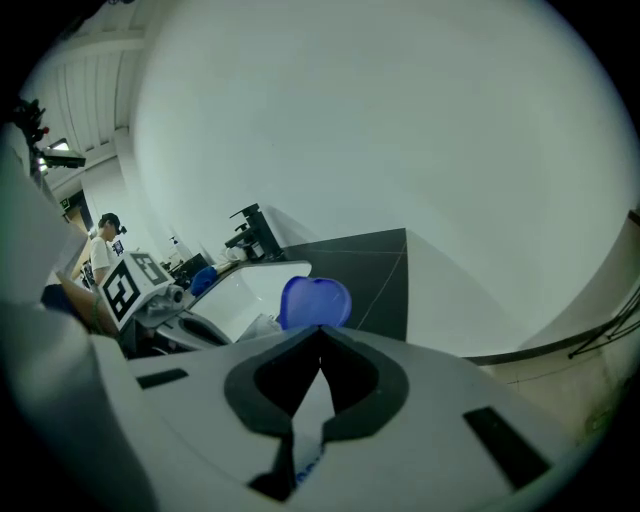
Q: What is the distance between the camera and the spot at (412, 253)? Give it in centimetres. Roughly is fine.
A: 32
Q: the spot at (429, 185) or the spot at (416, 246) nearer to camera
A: spot at (429, 185)
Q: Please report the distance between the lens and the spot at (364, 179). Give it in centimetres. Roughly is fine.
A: 30
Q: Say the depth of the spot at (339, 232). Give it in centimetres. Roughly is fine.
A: 40
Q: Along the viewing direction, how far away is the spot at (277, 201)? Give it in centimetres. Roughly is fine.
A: 43
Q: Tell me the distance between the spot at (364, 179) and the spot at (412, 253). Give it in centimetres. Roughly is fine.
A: 20
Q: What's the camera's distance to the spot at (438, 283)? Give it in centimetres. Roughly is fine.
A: 31
